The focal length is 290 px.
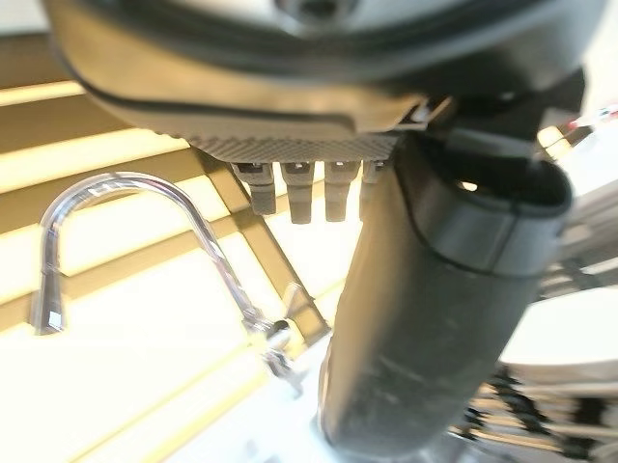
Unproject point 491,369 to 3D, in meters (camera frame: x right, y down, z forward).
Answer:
(0.038, 0.029, 0.068)

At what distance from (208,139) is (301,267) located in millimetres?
595

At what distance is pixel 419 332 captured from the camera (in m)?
0.062

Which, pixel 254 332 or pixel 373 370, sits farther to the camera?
pixel 254 332

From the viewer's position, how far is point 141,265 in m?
0.541

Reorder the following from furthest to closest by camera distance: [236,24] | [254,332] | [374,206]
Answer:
[254,332]
[374,206]
[236,24]

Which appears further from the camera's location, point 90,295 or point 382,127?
point 90,295

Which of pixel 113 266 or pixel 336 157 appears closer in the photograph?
pixel 336 157

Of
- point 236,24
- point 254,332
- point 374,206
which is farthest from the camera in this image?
point 254,332

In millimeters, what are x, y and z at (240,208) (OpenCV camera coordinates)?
(-178, -76, 629)

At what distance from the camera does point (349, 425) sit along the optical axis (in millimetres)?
92

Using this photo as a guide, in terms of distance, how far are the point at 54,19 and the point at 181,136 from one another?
0.027 metres

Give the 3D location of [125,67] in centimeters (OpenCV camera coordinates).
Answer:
(-3.2, -2.9, 4.8)

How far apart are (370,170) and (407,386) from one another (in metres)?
0.068

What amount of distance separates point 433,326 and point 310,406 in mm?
355

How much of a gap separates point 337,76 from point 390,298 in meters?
0.043

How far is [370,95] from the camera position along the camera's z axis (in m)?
0.049

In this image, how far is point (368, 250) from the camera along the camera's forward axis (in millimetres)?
66

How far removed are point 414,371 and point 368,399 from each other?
2.0 centimetres

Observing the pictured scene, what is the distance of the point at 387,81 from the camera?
47 millimetres

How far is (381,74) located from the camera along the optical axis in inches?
1.82

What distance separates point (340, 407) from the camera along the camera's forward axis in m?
0.090

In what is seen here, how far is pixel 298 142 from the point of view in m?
0.072
